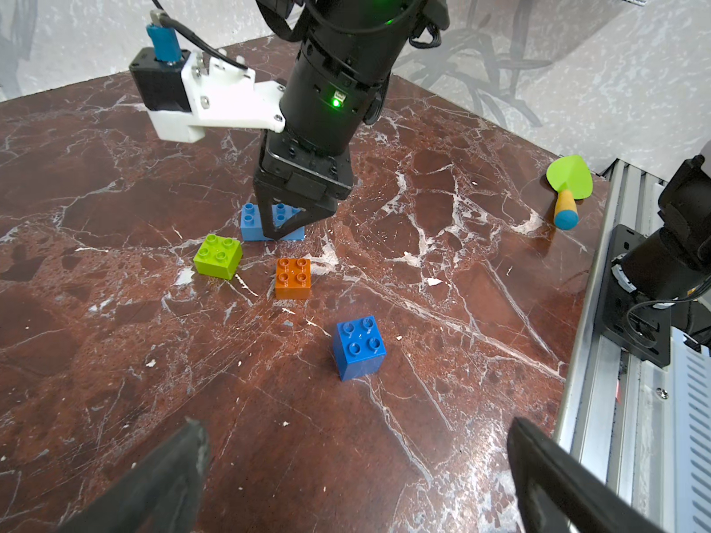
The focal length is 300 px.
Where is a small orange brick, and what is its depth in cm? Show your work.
Pixel: (294, 269)
Opposite edges: (293, 259), (293, 299)
Span in the image = 299 - 259 = 40 px
Real span ≈ 3.6 cm
Depth = focal length * real span / span in the image = 300 * 3.6 / 40 = 27.0 cm
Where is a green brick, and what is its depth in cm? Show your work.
Pixel: (221, 252)
Opposite edges: (213, 276), (222, 238)
Span in the image = sqrt((222 - 213)^2 + (276 - 238)^2) = 39 px
Real span ≈ 3.5 cm
Depth = focal length * real span / span in the image = 300 * 3.5 / 39 = 26.9 cm
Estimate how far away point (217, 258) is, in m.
0.270
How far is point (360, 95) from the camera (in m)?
0.194
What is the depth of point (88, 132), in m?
0.373
